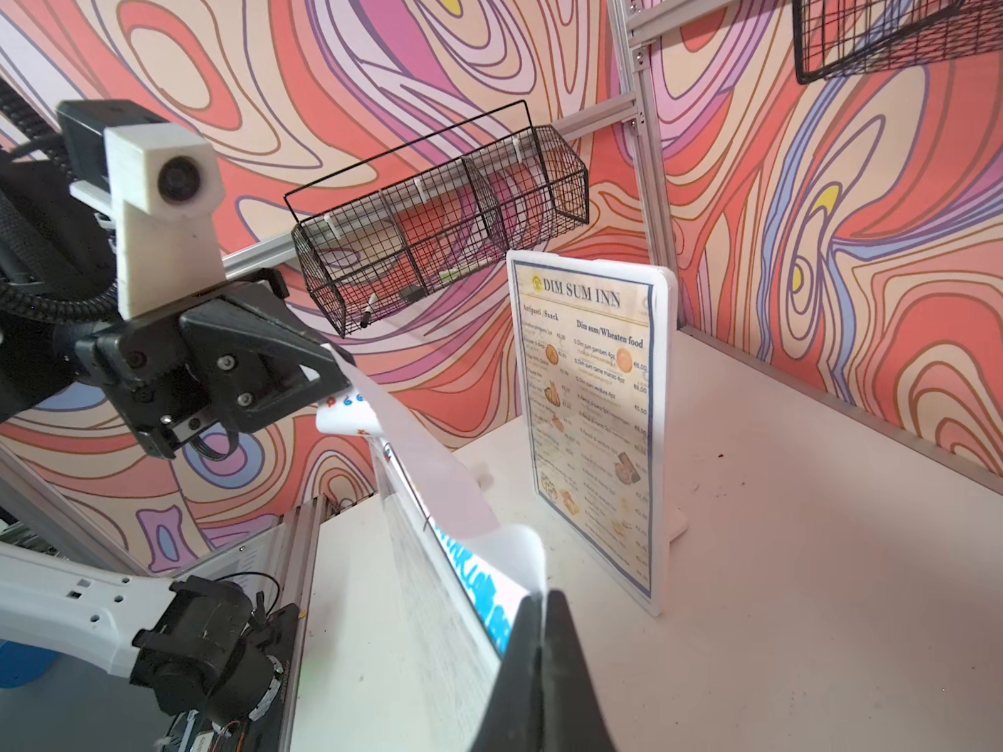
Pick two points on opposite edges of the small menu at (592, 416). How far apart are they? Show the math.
Real size ~ 28.3 cm
Opposite edges: (580, 271), (605, 557)
Size in pixels = sqrt((605 - 580)**2 + (557 - 271)**2) = 287 px
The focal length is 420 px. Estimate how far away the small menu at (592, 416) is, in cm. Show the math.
Distance = focal length * real size / size in pixels = 420 * 28.3 / 287 = 41.4 cm
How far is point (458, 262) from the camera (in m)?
0.643
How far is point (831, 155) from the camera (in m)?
0.473
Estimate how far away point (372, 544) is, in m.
0.607
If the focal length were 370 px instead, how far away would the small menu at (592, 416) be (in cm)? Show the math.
Distance = focal length * real size / size in pixels = 370 * 28.3 / 287 = 36.5 cm
